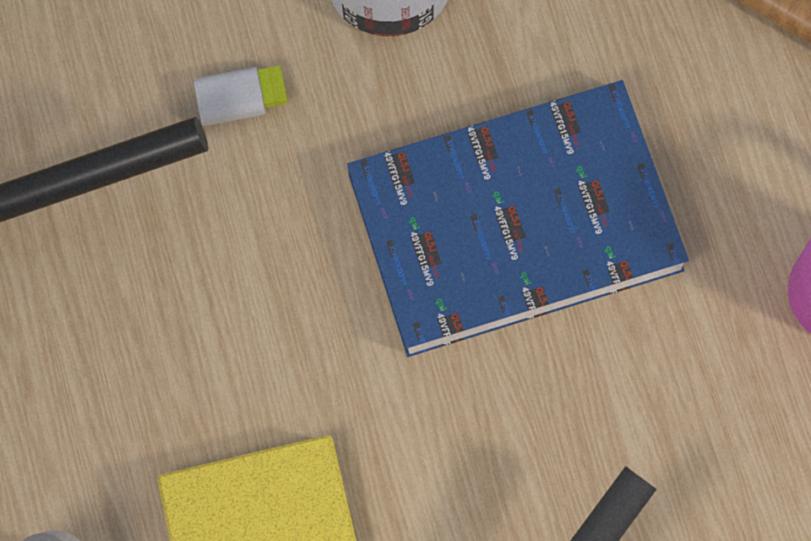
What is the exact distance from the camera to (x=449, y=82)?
127.3 cm

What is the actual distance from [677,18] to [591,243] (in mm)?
168

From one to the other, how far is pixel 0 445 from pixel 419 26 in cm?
36.6

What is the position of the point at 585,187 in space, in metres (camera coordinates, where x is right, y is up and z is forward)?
(0.109, 0.051, 1.227)

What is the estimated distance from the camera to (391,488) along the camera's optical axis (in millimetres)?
1205

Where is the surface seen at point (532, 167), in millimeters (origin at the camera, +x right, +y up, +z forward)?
(77, 63, 1231)

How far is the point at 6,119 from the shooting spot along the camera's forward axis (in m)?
1.272

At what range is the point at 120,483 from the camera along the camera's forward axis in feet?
3.965

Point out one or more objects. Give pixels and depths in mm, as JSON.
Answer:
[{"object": "plug", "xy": [239, 94], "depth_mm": 1256}]

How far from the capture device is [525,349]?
1226 mm

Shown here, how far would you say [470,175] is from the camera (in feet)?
4.038

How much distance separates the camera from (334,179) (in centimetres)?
125.7

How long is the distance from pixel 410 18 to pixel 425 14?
0.039 feet

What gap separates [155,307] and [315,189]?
123mm

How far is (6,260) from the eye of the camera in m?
1.247

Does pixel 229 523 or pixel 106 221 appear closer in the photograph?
pixel 229 523
